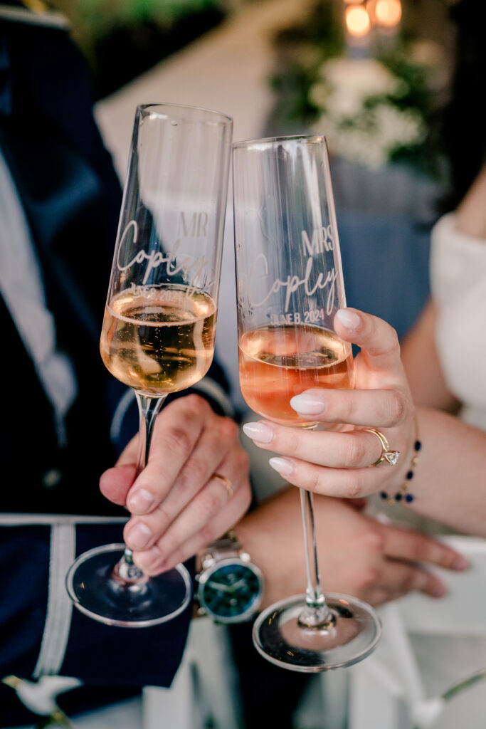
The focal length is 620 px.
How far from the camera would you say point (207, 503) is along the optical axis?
29.9 inches

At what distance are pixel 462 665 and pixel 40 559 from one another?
0.59 meters

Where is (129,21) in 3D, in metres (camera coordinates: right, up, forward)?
(-0.86, 2.60, 4.74)

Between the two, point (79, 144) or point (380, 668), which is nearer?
point (380, 668)

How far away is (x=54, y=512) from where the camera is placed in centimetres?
122

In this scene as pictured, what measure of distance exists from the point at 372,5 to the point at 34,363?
13.6 feet

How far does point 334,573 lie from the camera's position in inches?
35.0

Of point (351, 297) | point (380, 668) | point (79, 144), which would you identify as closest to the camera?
point (380, 668)

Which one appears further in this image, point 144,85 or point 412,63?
point 144,85

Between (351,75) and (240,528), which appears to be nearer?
(240,528)

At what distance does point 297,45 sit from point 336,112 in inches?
39.6

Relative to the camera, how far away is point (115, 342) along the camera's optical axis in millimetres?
634

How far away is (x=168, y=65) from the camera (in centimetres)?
562

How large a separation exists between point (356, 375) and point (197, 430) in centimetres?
23

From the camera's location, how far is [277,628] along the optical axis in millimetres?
739

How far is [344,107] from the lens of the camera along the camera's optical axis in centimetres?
436

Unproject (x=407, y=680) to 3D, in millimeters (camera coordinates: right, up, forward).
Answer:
(211, -405, 802)

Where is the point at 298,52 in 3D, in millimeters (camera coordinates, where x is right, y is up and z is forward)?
(437, 2459, 4922)

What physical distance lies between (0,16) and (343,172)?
11.5ft

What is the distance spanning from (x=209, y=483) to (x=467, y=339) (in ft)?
3.00

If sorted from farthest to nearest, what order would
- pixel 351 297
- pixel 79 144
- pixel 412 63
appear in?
pixel 412 63
pixel 351 297
pixel 79 144

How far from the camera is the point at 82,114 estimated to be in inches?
52.5

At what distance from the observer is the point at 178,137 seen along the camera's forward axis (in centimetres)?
59
